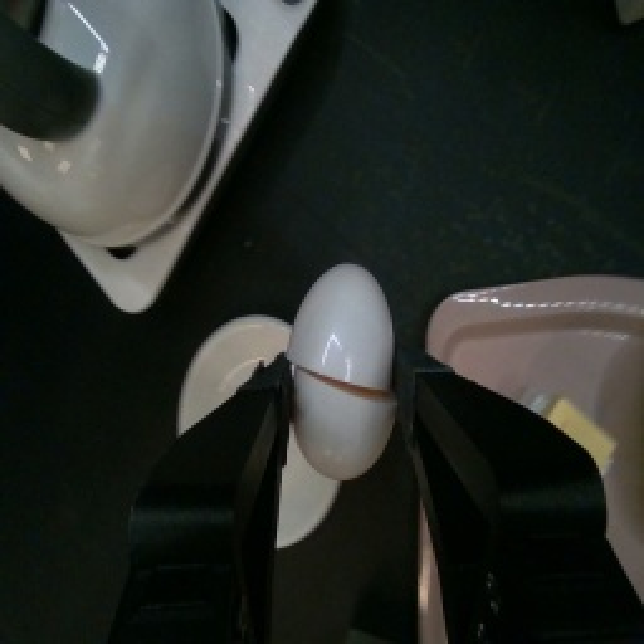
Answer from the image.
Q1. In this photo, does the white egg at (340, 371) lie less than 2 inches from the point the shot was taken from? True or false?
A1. False.

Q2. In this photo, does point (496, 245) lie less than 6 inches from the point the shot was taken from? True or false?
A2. False.

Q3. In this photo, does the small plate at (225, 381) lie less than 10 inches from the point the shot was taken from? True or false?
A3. True.

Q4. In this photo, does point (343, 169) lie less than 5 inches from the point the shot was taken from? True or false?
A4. False.

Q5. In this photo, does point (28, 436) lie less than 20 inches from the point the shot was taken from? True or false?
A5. True.

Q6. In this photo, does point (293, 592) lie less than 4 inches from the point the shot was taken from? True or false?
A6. False.

